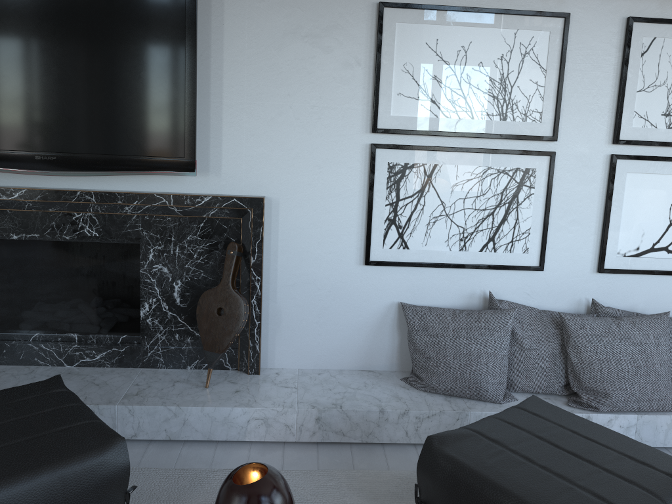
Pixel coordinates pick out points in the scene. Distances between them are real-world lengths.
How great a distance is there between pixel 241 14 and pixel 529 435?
1852 mm

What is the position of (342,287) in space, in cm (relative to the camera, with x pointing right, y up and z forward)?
(3, -26, 254)

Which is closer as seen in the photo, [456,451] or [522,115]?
[456,451]

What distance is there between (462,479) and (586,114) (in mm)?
1678

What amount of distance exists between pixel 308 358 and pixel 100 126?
4.26 ft

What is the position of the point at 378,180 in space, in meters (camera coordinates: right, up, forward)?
(0.18, 0.21, 2.46)

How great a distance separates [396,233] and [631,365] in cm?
107

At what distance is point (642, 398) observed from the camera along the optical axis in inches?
89.8

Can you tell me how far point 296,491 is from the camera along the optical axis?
1.95 m

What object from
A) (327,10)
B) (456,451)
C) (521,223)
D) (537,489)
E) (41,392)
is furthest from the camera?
(521,223)

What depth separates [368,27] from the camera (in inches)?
93.4

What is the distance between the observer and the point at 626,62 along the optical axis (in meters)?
2.43

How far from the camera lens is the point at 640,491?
1.39 metres

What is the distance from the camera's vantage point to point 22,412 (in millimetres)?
1636

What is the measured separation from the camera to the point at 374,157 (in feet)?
8.00

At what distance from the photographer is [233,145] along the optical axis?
242 cm

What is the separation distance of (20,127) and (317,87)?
3.83 ft

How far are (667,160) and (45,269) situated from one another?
8.87ft

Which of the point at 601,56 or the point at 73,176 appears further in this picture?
the point at 601,56

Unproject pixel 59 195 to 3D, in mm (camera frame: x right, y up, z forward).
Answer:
(-1112, 134, 2338)

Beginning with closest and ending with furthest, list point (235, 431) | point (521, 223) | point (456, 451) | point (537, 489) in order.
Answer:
point (537, 489), point (456, 451), point (235, 431), point (521, 223)

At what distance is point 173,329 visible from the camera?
2495mm

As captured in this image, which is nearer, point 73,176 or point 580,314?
point 73,176
